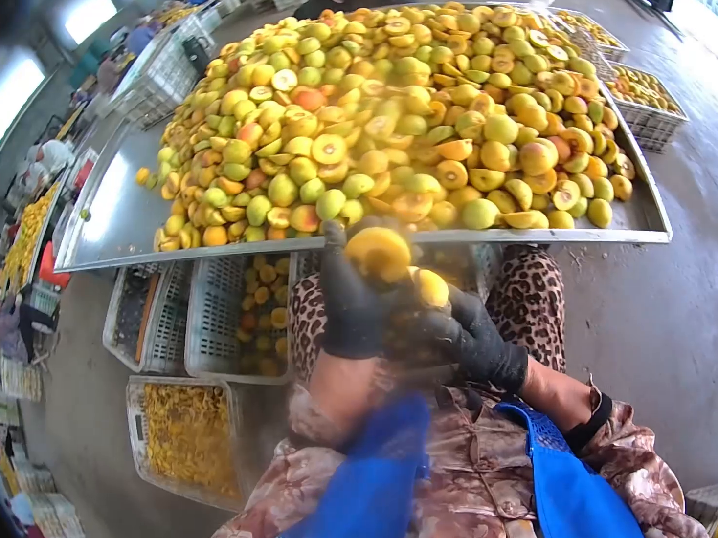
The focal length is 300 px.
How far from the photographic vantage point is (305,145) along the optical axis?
55.2 centimetres

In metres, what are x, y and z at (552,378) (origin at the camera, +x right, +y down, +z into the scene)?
(0.211, 0.122, 0.266)

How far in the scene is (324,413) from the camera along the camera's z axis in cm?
29.8

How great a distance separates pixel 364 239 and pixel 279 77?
577 mm

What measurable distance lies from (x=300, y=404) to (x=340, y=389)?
55 millimetres

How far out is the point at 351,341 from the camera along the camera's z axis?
0.303 meters

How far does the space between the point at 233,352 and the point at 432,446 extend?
2.766 ft

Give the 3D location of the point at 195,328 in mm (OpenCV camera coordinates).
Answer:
(-478, 165, 764)

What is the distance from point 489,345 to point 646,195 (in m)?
0.603

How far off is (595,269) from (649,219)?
41.1 cm

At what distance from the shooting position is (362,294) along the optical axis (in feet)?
1.006

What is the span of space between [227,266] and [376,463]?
925 millimetres

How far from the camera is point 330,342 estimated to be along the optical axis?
0.311 m

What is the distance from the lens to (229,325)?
93.4 centimetres

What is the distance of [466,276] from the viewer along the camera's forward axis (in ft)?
2.854

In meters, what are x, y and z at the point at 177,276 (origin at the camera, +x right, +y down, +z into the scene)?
(-0.656, 0.021, 0.938)

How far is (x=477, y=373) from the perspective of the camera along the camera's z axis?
0.942 ft

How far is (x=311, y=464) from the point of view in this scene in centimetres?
25.6
